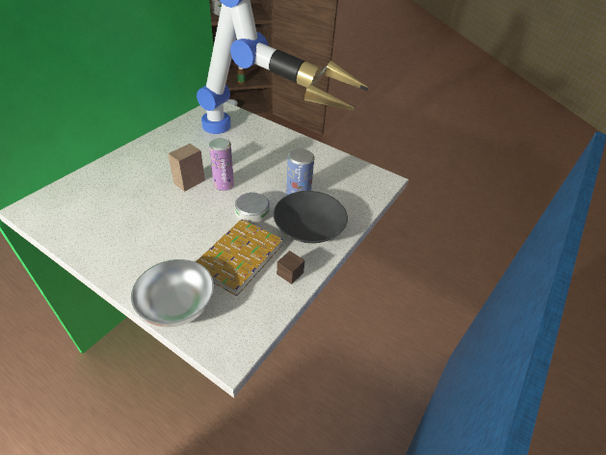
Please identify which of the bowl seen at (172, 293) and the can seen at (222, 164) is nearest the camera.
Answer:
The bowl
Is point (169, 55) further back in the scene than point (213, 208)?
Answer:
Yes
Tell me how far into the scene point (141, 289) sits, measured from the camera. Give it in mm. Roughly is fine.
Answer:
805mm
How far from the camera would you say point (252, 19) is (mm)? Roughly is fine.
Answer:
1000mm
